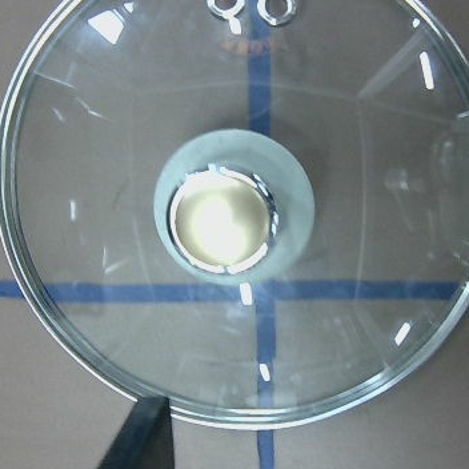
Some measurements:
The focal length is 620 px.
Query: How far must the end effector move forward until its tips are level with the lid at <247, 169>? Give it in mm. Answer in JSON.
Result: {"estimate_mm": 95}
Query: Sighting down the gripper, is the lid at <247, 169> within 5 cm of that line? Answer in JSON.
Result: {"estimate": false}
